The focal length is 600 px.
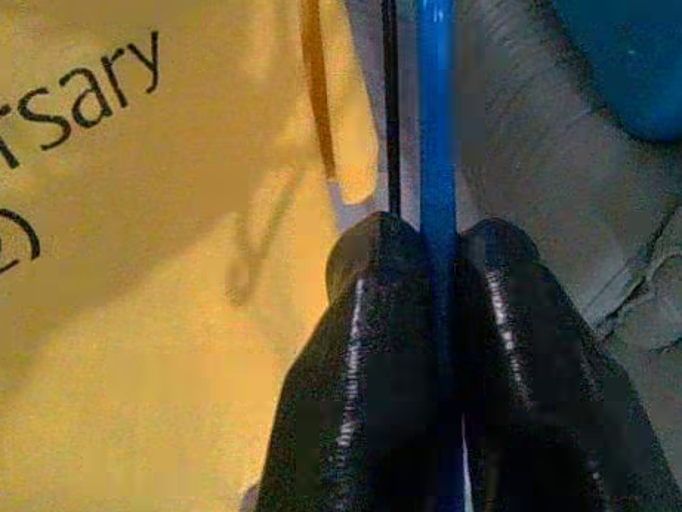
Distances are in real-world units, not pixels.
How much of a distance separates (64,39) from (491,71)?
0.507m

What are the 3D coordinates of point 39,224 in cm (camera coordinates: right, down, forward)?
(-11.7, -1.3, 24.0)

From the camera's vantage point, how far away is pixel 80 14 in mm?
206

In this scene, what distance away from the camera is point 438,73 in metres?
0.097

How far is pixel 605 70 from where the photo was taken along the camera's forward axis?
0.473 meters

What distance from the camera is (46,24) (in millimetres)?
201

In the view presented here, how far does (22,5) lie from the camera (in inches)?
7.56

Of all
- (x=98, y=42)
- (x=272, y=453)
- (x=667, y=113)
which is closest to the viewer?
(x=272, y=453)

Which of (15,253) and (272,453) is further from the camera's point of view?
(15,253)

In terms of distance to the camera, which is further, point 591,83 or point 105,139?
point 591,83

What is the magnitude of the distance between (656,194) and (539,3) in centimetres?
25.9

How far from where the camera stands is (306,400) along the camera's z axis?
0.064 meters

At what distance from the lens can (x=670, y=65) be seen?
0.400 metres

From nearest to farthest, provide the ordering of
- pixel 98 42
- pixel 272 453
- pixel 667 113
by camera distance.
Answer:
pixel 272 453 → pixel 98 42 → pixel 667 113

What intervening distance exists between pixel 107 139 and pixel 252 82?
0.074m

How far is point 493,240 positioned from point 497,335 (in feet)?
0.062

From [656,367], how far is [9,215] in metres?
0.488

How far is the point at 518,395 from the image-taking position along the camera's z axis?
61 millimetres

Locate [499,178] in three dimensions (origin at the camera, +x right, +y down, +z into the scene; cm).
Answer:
(17.5, -8.5, 63.2)

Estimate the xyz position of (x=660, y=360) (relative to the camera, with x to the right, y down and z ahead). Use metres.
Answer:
(0.274, 0.090, 0.485)

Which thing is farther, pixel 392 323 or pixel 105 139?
pixel 105 139

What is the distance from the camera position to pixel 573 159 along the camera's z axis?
502 mm
